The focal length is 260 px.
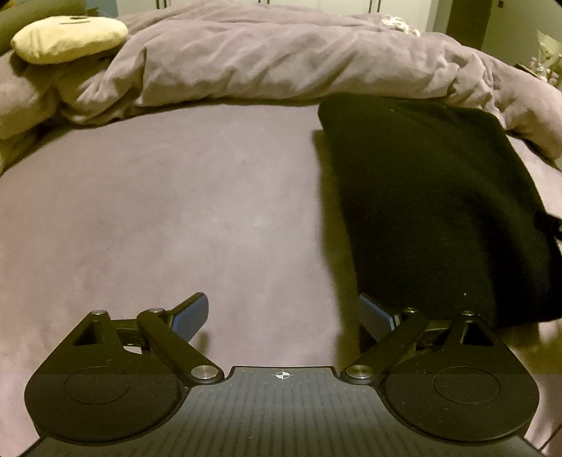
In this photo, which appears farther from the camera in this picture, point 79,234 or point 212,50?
point 212,50

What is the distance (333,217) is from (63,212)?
12.98 inches

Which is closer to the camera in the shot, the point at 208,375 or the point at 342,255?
the point at 208,375

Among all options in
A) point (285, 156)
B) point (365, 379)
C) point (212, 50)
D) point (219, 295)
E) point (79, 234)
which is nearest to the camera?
point (365, 379)

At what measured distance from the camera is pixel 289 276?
0.21m

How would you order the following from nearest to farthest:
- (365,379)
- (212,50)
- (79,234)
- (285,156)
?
(365,379), (79,234), (285,156), (212,50)

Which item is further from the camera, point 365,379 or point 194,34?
point 194,34

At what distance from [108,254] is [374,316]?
23.7cm

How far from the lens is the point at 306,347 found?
0.17m

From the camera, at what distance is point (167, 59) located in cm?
34.4

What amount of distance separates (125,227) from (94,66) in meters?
0.41

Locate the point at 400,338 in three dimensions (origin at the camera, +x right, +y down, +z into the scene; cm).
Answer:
(4.0, 3.6, 7.7)

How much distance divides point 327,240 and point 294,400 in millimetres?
191

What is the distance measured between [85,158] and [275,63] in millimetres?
350

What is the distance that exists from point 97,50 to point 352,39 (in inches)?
19.25

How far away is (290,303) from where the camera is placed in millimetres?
196

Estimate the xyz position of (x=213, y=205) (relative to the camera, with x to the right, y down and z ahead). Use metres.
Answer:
(-0.070, -0.025, 0.258)

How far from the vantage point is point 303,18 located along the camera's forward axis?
22.68 inches

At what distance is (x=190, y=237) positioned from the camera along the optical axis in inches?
9.13

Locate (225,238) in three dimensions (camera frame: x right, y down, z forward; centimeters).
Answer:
(-5.1, 0.7, 23.2)

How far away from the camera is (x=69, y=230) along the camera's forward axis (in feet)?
0.75

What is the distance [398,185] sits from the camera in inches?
6.51

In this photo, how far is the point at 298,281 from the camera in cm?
20.9
